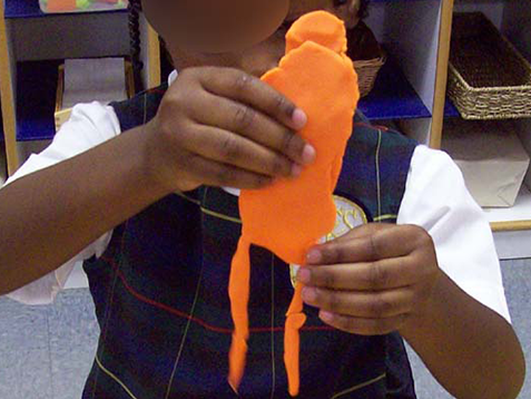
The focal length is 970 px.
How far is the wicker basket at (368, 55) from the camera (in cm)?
204.1
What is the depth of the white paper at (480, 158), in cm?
222.3
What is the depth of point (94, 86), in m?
2.03
